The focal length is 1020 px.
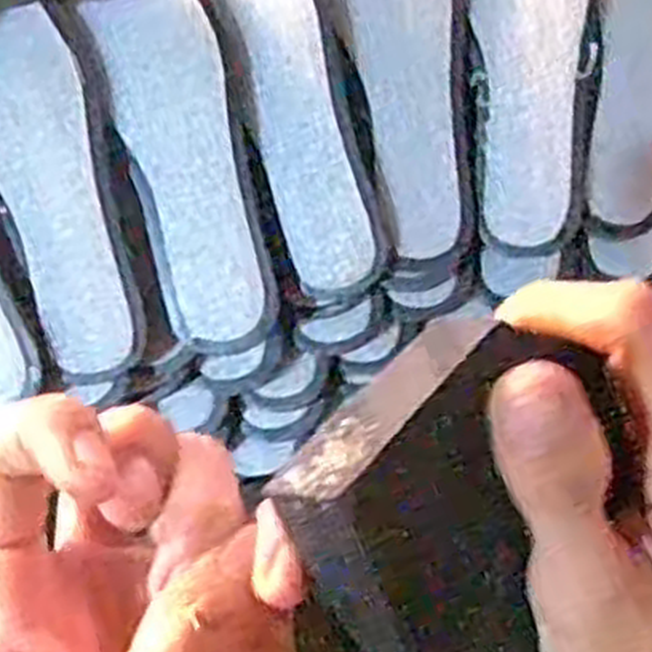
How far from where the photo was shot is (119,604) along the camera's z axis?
9.21 inches

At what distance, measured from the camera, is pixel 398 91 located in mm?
596

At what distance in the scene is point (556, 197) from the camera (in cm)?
60.4

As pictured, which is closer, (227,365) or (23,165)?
(23,165)

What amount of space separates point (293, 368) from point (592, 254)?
0.650ft

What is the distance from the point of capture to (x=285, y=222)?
590 mm

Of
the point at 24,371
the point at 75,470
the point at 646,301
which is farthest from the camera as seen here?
the point at 24,371

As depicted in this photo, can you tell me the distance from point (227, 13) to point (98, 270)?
15.8 cm

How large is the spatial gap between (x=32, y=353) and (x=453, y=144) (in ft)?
0.87

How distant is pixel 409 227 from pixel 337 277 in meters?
0.05

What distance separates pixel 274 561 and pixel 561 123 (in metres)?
0.44

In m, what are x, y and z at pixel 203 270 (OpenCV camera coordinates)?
(-0.068, -0.030, 0.575)

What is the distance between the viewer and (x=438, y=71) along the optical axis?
60.1cm

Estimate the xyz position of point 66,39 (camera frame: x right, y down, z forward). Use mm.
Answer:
(-135, -148, 550)

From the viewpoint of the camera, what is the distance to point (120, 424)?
0.800 ft

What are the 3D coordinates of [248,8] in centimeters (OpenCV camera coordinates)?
(-4.3, -17.1, 58.0)

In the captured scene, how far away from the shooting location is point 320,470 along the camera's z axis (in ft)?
0.68

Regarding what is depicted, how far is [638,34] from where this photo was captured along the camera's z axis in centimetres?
61.5

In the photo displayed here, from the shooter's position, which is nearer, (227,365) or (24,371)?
(24,371)

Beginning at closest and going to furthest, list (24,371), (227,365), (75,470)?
(75,470)
(24,371)
(227,365)

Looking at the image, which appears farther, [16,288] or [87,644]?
[16,288]

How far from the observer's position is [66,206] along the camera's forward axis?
0.56 m

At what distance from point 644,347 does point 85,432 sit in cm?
14.0
